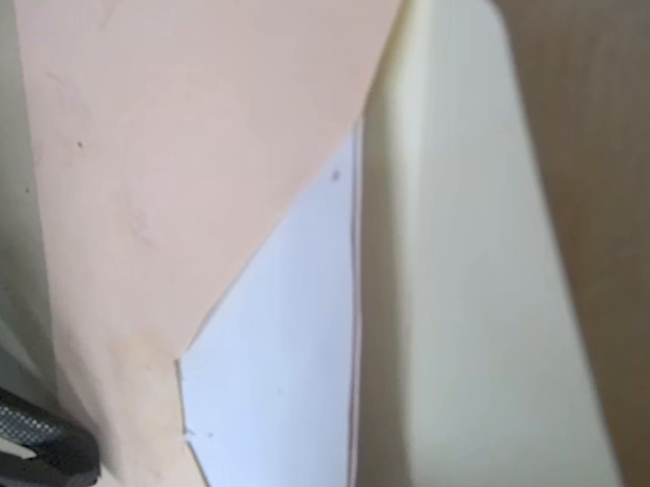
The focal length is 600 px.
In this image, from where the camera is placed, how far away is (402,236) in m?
0.079

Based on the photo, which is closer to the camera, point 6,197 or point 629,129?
point 629,129

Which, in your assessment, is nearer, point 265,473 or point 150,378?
point 265,473

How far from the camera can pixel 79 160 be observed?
13.1 cm

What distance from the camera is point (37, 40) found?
5.19 inches

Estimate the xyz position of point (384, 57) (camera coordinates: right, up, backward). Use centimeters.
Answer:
(0.7, 2.1, -7.4)

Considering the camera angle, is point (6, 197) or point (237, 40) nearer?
point (237, 40)

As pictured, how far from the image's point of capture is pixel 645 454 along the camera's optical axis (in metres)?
0.072

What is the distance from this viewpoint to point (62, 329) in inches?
6.27

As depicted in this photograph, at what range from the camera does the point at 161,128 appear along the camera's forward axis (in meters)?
0.107

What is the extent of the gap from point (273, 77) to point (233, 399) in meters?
0.057

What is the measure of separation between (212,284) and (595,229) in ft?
0.212

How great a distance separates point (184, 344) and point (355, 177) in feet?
0.189

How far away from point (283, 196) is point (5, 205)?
110mm

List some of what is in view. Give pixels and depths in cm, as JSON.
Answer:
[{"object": "letter", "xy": [287, 390], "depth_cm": 10.1}]

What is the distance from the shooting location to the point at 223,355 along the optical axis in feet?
0.365

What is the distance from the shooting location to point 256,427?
110mm

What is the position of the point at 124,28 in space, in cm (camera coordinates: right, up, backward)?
(-3.5, 3.6, -10.8)
